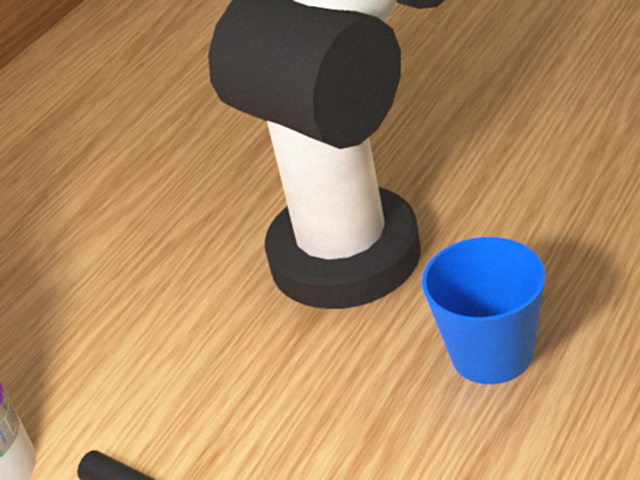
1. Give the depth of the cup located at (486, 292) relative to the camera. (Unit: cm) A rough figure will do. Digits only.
93
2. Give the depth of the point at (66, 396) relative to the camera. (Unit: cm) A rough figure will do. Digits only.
98
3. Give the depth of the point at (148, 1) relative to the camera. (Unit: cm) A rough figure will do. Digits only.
147
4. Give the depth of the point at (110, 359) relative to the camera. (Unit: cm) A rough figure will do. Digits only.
100
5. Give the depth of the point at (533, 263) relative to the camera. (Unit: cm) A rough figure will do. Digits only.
89
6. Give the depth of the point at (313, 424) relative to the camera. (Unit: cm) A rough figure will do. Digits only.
91
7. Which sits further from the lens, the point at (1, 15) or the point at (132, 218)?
point at (1, 15)
